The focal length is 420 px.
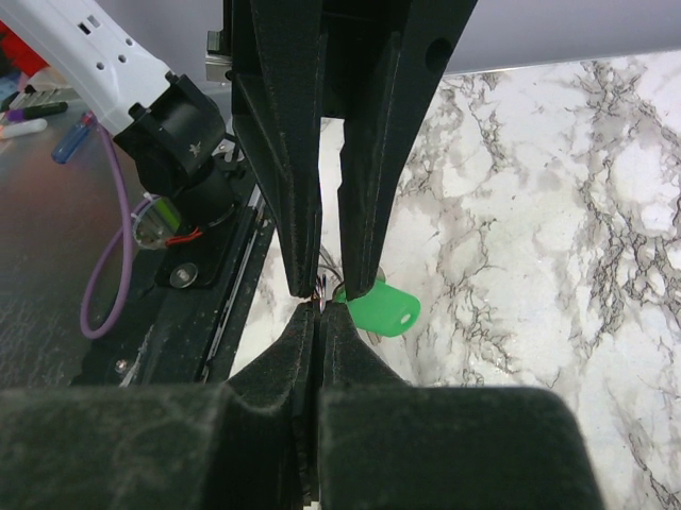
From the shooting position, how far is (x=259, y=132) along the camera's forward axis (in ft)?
0.52

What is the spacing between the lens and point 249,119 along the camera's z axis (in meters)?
0.16

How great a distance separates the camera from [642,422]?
0.869 ft

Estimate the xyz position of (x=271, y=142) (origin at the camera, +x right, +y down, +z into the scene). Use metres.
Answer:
(-0.023, -0.038, 0.136)

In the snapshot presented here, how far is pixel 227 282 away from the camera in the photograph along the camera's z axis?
1.352 feet

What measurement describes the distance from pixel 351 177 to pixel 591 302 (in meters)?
0.26

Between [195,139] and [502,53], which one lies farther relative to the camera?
[502,53]

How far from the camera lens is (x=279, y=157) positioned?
0.13 metres

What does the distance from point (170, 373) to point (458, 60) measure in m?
0.53

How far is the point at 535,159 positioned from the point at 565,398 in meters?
0.24

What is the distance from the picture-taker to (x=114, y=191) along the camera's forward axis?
543 millimetres

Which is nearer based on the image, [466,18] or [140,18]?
[466,18]

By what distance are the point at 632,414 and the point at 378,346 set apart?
0.581ft

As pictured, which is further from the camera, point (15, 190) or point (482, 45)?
point (15, 190)

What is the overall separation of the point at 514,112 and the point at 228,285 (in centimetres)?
36.6

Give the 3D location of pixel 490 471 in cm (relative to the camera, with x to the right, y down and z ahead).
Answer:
(1.0, 1.5, 2.9)

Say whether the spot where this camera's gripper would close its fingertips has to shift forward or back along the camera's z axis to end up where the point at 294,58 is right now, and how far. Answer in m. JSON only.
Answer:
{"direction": "back", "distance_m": 0.040}

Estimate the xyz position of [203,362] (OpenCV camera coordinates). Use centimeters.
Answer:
(-12.4, 9.3, 36.8)

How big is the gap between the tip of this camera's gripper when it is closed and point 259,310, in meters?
0.25

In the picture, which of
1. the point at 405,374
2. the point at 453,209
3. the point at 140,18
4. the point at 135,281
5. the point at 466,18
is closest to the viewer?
the point at 466,18

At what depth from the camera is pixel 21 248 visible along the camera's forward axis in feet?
1.70

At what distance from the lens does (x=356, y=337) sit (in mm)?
107

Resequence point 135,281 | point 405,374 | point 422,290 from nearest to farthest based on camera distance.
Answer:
point 405,374 → point 422,290 → point 135,281

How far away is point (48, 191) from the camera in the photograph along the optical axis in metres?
0.58

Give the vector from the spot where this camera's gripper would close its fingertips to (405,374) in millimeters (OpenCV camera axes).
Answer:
(53, 70, 169)

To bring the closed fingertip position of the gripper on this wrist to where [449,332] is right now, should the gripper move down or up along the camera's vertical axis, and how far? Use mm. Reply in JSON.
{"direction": "down", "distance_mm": 39}

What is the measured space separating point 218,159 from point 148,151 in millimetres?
166
